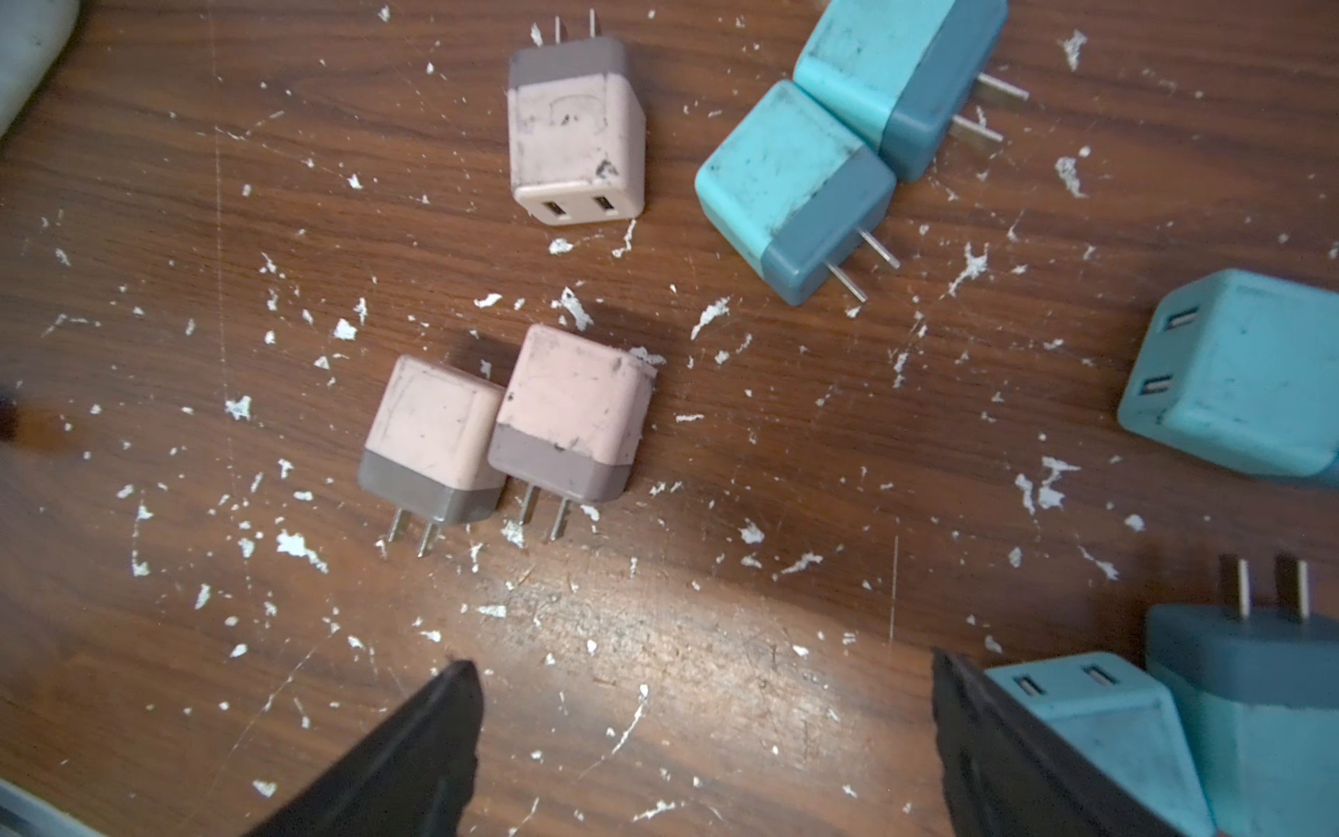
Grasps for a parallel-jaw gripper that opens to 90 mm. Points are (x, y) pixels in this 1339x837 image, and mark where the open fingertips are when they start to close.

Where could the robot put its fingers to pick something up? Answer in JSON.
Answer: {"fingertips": [[485, 552], [574, 308]]}

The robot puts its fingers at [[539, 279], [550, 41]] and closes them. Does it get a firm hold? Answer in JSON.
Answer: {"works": true}

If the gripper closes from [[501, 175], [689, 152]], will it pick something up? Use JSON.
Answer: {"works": true}

